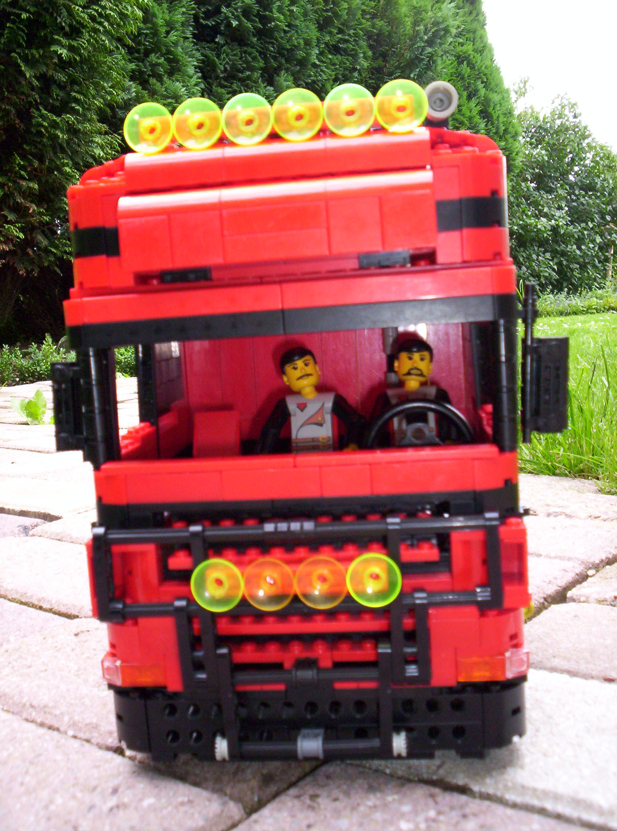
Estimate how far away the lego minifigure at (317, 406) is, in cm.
33.7
